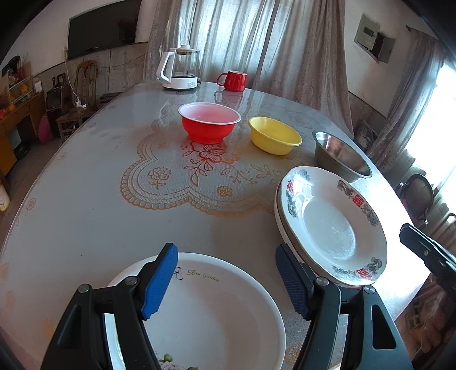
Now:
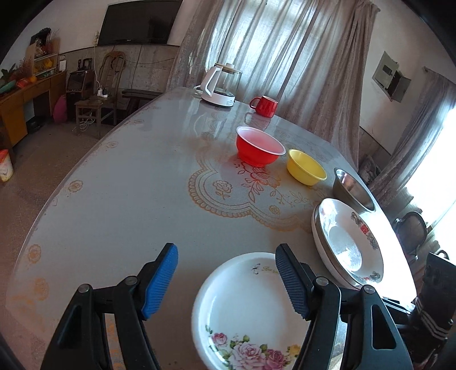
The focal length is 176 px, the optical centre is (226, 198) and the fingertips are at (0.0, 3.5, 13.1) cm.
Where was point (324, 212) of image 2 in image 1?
[292, 184]
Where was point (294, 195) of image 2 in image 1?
[257, 169]
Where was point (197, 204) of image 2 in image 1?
[126, 199]
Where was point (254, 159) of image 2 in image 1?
[202, 135]
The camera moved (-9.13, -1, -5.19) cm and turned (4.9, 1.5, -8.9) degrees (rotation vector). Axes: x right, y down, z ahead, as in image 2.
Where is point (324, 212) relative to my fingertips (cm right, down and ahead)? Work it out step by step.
Same point in image 1: (292, 184)
Lens distortion: too large to triangulate
Estimated depth: about 27.8 cm
Right of the camera: about 17.4 cm
Down from the camera: about 2.4 cm
From the fingertips = (right, down, depth) - fingertips = (17.4, 2.4, 27.8) - (0.0, 3.5, 13.1) = (17.4, -1.1, 14.7) cm
Between the fingers? no
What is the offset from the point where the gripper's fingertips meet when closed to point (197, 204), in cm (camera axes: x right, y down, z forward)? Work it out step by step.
Same point in image 1: (126, 199)
Lens distortion: too large to triangulate
Estimated depth: about 24.7 cm
Right of the camera = (x - centre x) * depth / focal length = (197 - 226) * 24.7 / 176 = -4.1 cm
Down from the camera = (y - centre y) * depth / focal length = (204 - 198) * 24.7 / 176 = 0.8 cm
From the fingertips = (right, down, depth) - fingertips = (-4.1, 0.8, 24.7) - (0.0, 3.5, 13.1) = (-4.1, -2.7, 11.6) cm
Between the fingers? no
